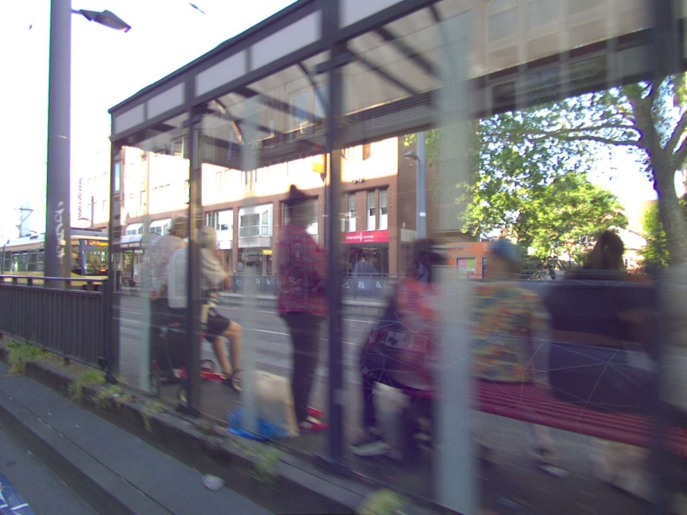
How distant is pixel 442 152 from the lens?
1854mm

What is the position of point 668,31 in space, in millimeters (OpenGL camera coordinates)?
(1059, 717, -1444)

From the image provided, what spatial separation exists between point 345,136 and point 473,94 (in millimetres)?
676

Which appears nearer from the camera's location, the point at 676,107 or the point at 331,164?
the point at 676,107

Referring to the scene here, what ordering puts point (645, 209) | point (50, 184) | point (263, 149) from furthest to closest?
point (645, 209), point (50, 184), point (263, 149)

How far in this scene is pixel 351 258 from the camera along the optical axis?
84.8 inches

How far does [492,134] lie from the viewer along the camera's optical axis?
5.90 ft

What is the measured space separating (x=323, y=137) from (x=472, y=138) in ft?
2.44

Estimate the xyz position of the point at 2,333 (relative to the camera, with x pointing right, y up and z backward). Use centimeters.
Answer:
(-503, -109, -612)

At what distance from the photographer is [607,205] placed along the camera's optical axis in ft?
130

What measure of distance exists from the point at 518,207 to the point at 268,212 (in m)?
15.7

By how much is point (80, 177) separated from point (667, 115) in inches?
2599

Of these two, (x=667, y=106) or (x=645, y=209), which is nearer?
(x=667, y=106)

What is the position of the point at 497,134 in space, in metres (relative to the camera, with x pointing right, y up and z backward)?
(0.62, 0.49, -1.77)

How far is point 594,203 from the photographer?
4144 centimetres

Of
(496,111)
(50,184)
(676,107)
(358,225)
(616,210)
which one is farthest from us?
(616,210)

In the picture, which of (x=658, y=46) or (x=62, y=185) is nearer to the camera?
(x=658, y=46)

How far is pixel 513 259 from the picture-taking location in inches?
85.4

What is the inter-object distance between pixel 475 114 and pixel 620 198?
1898 inches

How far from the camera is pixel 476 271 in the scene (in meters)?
1.86

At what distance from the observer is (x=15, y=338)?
6.31 metres

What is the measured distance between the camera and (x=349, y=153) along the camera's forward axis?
7.44ft

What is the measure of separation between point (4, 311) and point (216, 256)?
193 inches
